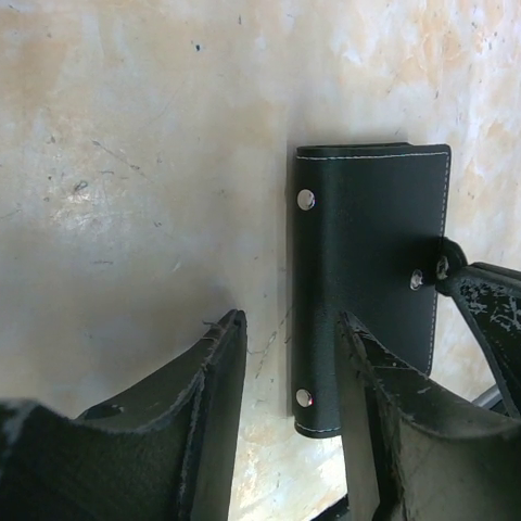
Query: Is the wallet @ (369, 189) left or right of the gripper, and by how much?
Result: 2.8 cm to the right
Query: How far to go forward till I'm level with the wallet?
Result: Roughly 4.0 cm
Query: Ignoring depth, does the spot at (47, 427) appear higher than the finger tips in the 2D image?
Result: No
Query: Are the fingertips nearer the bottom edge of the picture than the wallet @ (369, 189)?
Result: Yes
